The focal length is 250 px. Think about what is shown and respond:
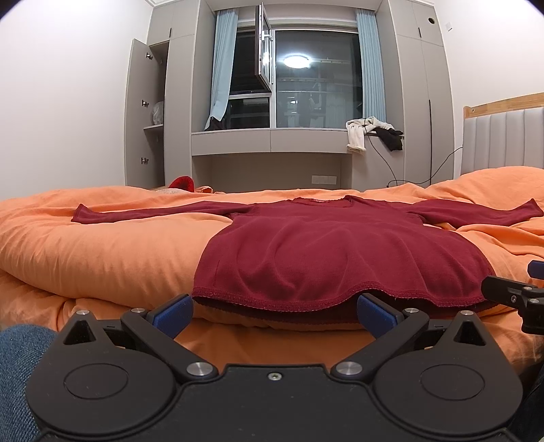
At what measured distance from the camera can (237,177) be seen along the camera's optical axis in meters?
2.606

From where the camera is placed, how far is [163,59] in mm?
2090

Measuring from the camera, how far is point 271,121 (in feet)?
8.506

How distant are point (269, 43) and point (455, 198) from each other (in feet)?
8.761

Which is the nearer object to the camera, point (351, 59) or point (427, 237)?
point (427, 237)

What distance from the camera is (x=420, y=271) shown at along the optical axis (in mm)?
282

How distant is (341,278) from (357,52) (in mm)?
3310

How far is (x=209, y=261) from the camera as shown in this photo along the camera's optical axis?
0.288 metres

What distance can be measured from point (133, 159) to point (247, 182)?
1.193 m

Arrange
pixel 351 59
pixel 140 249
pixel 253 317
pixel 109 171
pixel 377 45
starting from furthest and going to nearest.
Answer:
pixel 351 59, pixel 377 45, pixel 109 171, pixel 140 249, pixel 253 317

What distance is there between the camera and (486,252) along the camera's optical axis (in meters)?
0.308

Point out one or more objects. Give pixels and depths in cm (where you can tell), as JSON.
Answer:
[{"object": "padded headboard", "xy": [503, 139]}, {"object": "open door", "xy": [137, 112], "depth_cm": 192.6}, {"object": "orange duvet", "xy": [102, 251], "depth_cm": 31.3}]

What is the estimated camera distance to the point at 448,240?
33.3cm

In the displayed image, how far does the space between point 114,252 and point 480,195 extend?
95.3 cm

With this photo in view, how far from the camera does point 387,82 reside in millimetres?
2097

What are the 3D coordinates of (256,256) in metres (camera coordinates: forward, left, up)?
(0.302, 0.029, -0.025)

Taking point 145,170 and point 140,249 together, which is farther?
point 145,170

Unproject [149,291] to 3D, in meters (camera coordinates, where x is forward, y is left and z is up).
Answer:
(0.294, 0.170, -0.073)
